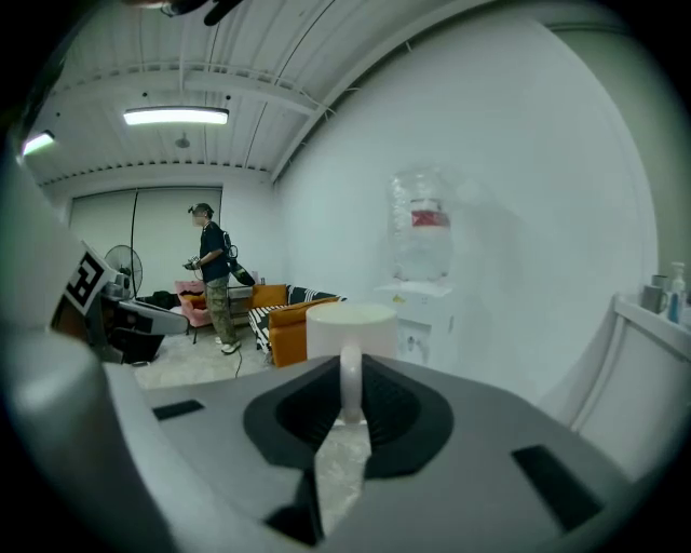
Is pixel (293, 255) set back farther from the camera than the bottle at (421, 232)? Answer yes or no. Yes
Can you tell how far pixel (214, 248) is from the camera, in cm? Close to 148.3 centimeters.
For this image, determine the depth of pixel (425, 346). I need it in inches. That's 20.2 inches.
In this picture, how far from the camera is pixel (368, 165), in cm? Roughly 108.3 centimeters from the viewpoint.
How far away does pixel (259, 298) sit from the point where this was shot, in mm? About 2251 millimeters from the camera.
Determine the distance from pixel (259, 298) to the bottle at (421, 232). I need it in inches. Around 94.4 inches, point to point.
